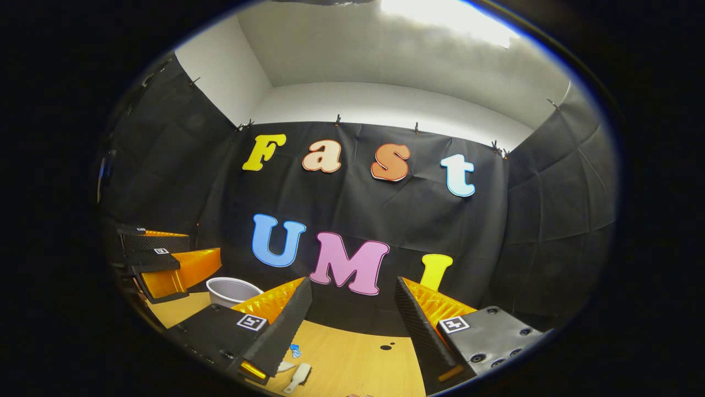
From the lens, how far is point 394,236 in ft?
2.596

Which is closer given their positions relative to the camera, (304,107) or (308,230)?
(308,230)

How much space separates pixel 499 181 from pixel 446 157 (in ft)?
1.325

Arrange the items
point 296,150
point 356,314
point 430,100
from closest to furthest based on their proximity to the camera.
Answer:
point 356,314
point 296,150
point 430,100

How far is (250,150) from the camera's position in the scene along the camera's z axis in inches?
44.12

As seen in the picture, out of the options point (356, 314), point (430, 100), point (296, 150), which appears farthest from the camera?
point (430, 100)

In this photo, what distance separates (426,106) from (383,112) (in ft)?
1.815

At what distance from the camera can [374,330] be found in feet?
2.159

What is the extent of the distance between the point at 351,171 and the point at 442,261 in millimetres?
691

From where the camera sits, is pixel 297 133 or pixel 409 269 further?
pixel 297 133

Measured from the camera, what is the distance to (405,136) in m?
1.023

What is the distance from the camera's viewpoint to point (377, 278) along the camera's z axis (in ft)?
2.408

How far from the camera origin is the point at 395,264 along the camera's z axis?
2.440 ft

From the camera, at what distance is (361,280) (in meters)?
0.735

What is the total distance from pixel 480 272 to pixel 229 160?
6.129 ft

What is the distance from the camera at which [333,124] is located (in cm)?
111.6

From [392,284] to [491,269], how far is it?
55.9 cm

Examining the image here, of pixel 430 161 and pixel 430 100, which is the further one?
pixel 430 100

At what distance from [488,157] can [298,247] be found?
134.3 centimetres

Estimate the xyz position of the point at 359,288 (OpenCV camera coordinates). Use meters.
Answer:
(0.027, 0.445, 0.725)

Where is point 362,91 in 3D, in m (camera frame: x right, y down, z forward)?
(0.104, -1.533, 1.749)

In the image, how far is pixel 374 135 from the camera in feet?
3.428

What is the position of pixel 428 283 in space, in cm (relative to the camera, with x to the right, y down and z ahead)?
(33.8, 41.3, 67.2)
